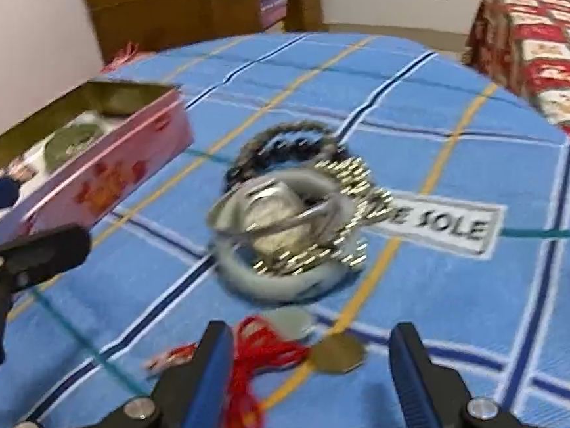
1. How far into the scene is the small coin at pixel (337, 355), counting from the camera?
about 15.7 cm
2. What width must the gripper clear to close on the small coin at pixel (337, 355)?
about 2.3 cm
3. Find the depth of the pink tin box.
about 22.2 cm
